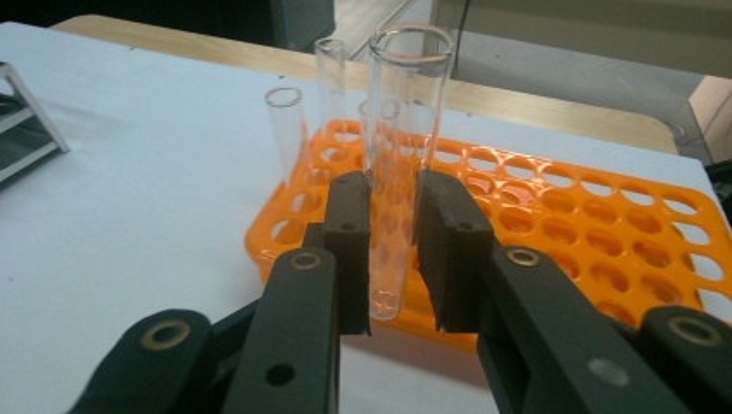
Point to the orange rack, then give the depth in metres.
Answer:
(596, 233), 0.197 metres

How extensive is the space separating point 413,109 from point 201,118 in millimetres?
324

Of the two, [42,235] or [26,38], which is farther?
[26,38]

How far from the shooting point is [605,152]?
0.323 m

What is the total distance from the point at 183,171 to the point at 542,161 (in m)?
0.262

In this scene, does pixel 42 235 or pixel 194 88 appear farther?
pixel 194 88

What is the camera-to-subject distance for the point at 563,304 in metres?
0.060

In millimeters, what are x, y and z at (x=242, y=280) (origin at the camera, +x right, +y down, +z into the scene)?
(-75, 45, 228)

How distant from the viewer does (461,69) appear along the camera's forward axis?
1.907m

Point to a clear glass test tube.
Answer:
[397,163]

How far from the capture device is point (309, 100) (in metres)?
0.371

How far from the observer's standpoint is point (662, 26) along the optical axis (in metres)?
1.137

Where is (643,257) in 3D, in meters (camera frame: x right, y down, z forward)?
(0.143, 0.026, 0.192)

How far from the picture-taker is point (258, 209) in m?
0.269

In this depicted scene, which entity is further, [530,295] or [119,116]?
[119,116]

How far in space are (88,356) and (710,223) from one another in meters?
0.339

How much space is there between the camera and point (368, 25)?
7.416ft

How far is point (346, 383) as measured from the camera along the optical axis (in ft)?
0.616

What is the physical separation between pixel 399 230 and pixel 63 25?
67.7cm
